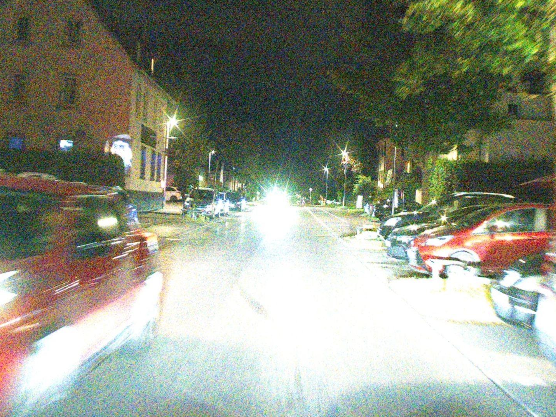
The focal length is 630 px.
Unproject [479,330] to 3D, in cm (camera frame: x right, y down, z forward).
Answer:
(237, 137, 729)

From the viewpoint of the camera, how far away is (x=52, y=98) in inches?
1333

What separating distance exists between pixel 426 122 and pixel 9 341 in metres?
17.3

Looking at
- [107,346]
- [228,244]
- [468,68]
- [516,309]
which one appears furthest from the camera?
[228,244]

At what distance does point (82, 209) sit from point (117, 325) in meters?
0.97

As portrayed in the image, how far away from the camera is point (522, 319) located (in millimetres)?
6442

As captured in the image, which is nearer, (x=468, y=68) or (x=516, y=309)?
(x=516, y=309)

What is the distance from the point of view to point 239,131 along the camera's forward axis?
60887mm

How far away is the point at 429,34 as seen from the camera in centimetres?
971

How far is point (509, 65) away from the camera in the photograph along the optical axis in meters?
9.40

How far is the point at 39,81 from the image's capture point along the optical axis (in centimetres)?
3387

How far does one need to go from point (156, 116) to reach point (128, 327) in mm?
36101

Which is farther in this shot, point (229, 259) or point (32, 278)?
point (229, 259)

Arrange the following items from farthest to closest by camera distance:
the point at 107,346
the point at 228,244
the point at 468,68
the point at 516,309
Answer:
the point at 228,244
the point at 468,68
the point at 516,309
the point at 107,346

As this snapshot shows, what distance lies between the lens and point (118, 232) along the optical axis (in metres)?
4.81

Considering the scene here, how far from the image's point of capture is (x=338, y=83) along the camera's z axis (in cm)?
2237

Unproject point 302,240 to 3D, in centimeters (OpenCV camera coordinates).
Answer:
(84, 105, 2177)

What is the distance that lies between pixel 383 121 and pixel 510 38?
12.0 meters

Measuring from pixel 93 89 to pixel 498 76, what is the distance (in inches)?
1077

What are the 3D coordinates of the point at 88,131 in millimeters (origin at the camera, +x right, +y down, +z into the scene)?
(-10036, -3886, 33779)

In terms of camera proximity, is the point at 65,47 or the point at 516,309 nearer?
the point at 516,309

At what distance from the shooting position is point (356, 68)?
21.2 meters

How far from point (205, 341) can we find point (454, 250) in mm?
6253
